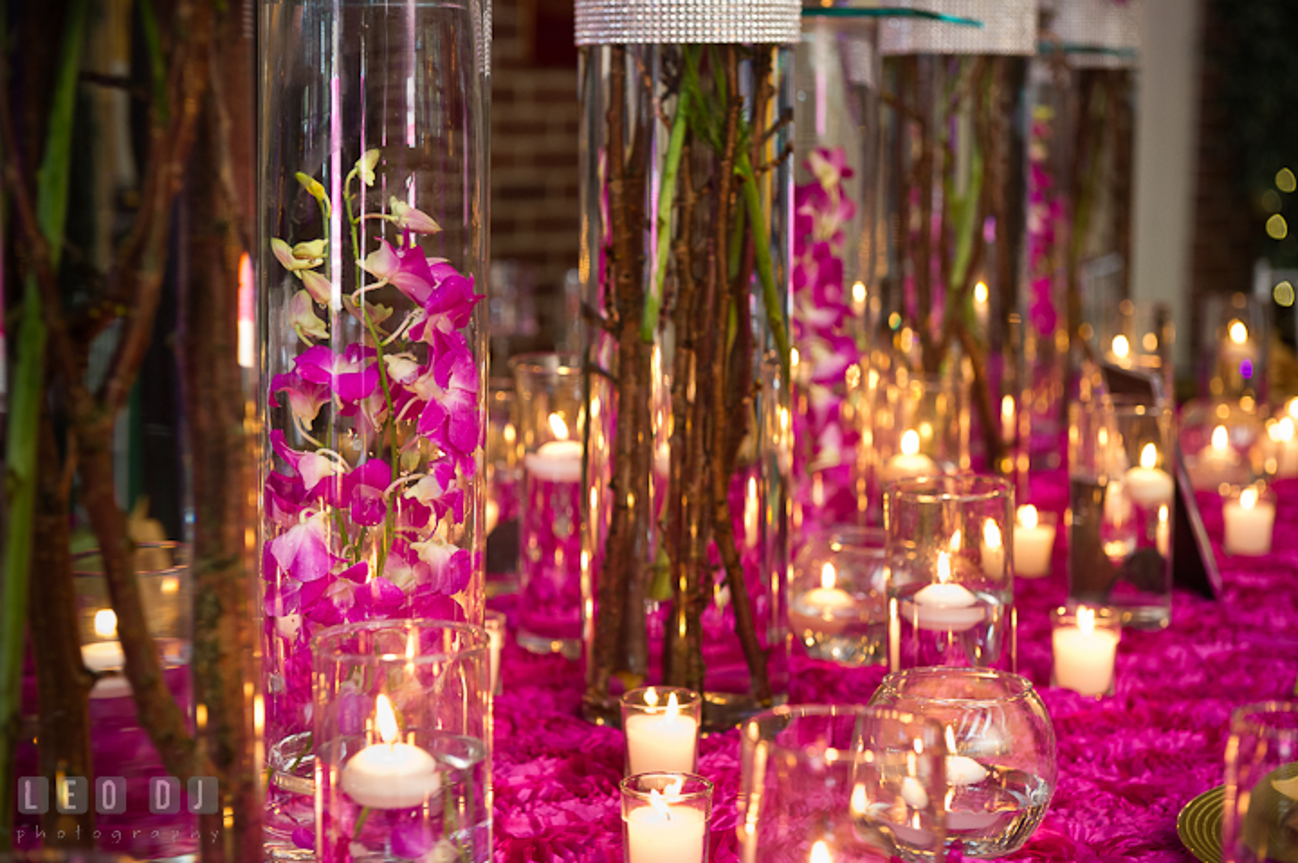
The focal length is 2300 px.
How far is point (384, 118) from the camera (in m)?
1.422
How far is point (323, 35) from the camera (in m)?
1.412
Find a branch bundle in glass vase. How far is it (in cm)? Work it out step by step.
Pixel: (687, 373)
Opposite edges: (687, 44), (714, 725)
Apparent span = √((714 - 687)² + (725 - 44)²) = 682 px
Physical span ≈ 49.1 cm
Depth = focal length · physical span / apparent span = 2300 · 49.1 / 682 = 165.6 cm
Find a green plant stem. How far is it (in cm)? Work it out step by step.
Pixel: (666, 215)
Opposite edges: (648, 341), (687, 49)
Apparent span = √((687 - 648)² + (341 - 49)²) = 295 px
Physical span ≈ 20.9 cm
Depth = focal length · physical span / apparent span = 2300 · 20.9 / 295 = 162.9 cm
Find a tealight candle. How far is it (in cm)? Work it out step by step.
Pixel: (390, 768)
Opposite edges: (379, 696), (404, 808)
Apparent span = √((404 - 379)² + (808 - 696)²) = 115 px
Physical span ≈ 6.2 cm
Depth = focal length · physical span / apparent span = 2300 · 6.2 / 115 = 124.0 cm
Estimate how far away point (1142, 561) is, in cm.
194.4
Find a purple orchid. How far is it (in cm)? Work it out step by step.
Pixel: (341, 370)
Opposite edges: (296, 361), (377, 377)
Apparent span = √((377 - 296)² + (377 - 361)²) = 83 px
Physical span ≈ 5.1 cm
Depth = focal length · physical span / apparent span = 2300 · 5.1 / 83 = 141.3 cm
